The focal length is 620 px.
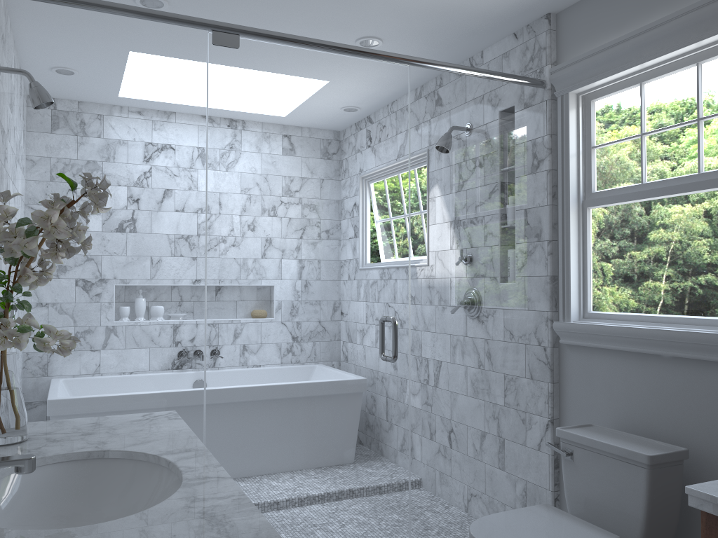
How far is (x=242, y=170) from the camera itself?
6962mm

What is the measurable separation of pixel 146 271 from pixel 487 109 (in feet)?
13.0

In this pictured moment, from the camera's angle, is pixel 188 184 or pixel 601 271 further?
pixel 601 271

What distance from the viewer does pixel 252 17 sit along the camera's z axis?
2920 millimetres

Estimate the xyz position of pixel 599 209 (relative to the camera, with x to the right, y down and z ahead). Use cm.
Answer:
(561, -138, 1448)

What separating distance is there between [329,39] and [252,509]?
8.52 ft

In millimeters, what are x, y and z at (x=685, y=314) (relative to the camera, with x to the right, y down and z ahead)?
(6831, 946, 13013)

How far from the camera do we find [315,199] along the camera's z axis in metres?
7.12

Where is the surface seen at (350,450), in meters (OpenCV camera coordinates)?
(-0.07, 1.59, 5.46)

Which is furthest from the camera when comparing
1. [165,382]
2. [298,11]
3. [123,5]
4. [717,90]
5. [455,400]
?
[717,90]

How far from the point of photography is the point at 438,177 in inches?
256

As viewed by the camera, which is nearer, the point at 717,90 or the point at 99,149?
the point at 99,149

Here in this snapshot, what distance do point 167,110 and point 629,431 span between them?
608cm

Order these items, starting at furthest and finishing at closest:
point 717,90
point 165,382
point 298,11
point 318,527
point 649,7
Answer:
point 717,90 → point 165,382 → point 318,527 → point 298,11 → point 649,7

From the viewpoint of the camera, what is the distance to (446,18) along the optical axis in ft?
9.59

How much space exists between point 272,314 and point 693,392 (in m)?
4.65

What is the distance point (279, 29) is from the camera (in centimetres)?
305

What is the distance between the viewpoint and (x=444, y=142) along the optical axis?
6392 mm

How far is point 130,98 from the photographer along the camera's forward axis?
6800 mm

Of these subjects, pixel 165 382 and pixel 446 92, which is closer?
pixel 165 382

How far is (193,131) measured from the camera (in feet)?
23.0

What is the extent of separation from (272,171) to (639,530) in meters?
5.70

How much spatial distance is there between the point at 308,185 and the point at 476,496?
12.5 ft
